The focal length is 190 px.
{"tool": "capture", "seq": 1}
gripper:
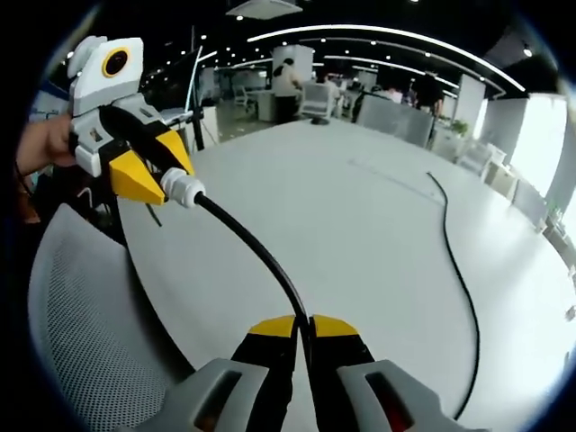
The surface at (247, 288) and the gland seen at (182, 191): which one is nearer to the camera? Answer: the gland seen at (182, 191)
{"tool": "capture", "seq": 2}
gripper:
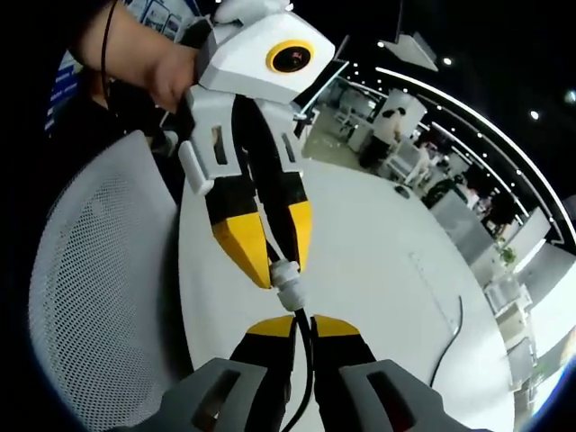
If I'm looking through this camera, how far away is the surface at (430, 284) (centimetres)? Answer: 45.0 centimeters
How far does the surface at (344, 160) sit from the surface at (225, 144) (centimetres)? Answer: 345.8 centimeters
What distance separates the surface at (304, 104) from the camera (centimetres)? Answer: 50.3 centimeters
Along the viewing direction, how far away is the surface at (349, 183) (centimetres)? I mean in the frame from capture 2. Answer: 68.3 centimeters
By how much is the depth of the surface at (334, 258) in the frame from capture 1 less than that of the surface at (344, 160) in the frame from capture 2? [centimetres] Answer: 296.7 centimeters
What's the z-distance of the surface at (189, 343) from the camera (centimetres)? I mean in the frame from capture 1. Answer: 16.4 centimeters
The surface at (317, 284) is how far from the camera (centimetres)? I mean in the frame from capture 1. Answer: 24.0 centimeters
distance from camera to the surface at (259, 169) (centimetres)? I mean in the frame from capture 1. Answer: 47.3 centimeters
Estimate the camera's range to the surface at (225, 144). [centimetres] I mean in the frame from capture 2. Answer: 9.5 centimeters
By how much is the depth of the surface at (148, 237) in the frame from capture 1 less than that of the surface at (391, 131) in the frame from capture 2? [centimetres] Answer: 252.4 centimeters
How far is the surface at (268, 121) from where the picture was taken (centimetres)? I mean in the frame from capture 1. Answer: 369.7 centimeters
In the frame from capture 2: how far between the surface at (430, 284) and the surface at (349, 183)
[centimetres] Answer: 45.8 centimeters
